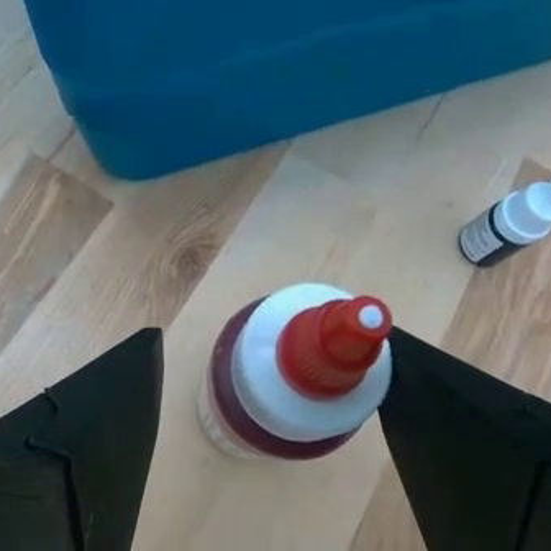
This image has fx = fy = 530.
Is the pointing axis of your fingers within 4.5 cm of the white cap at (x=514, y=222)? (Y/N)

N

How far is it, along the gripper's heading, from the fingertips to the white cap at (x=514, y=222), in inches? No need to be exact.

3 in or so.

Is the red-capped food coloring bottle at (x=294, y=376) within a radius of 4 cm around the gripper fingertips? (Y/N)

Y

